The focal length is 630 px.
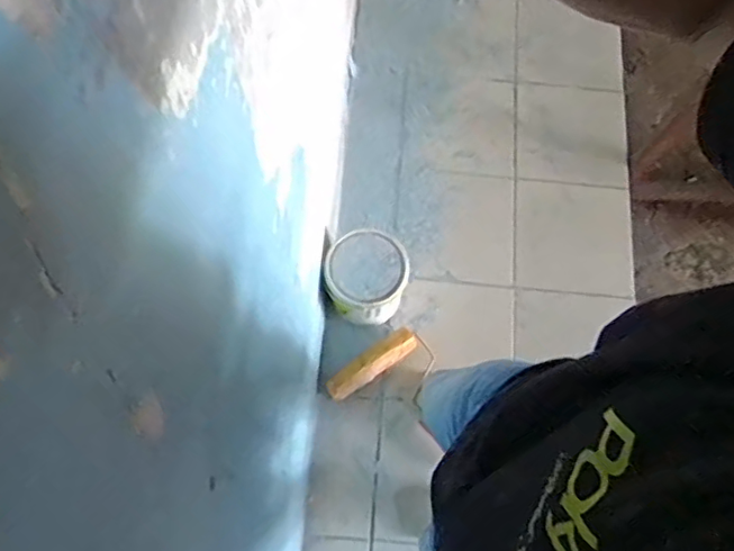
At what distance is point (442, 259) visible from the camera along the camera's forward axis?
5.219 feet

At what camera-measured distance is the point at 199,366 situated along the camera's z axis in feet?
1.72

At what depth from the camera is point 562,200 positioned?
164.5 cm

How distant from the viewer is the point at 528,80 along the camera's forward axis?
1.73 meters

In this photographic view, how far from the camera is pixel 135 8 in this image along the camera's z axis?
34.1 centimetres

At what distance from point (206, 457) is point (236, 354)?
115 millimetres

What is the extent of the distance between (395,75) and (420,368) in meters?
0.80

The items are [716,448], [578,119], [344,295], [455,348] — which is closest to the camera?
[716,448]

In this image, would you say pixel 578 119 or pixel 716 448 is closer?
pixel 716 448

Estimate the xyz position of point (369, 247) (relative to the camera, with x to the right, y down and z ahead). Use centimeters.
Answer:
(0.5, -6.1, 139.3)

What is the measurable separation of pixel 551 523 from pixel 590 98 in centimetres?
163.6

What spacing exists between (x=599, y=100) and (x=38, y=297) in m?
1.72

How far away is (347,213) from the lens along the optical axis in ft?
5.13

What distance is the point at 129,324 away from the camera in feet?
1.20

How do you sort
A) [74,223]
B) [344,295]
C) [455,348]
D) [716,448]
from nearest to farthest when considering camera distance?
[74,223]
[716,448]
[344,295]
[455,348]

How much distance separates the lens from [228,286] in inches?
23.52

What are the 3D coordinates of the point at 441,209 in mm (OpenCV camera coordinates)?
(192, -170, 1636)

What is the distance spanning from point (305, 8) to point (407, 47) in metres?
0.29

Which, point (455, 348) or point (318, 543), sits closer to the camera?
point (318, 543)

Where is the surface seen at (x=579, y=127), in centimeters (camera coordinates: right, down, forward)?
(59.9, -41.7, 178.2)

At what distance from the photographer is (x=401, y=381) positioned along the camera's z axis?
1.46m

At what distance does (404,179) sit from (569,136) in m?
0.53
